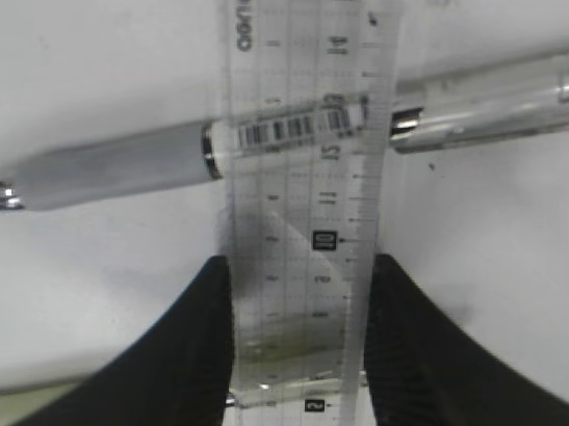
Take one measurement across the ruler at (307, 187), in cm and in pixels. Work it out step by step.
Real size: about 3.1 cm
Edge pixels: (227, 185), (380, 189)
Size in the image = sqrt((380 - 227)^2 + (189 - 185)^2) = 153 px
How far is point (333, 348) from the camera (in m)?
0.125
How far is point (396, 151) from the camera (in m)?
0.102
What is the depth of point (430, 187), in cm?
11.2
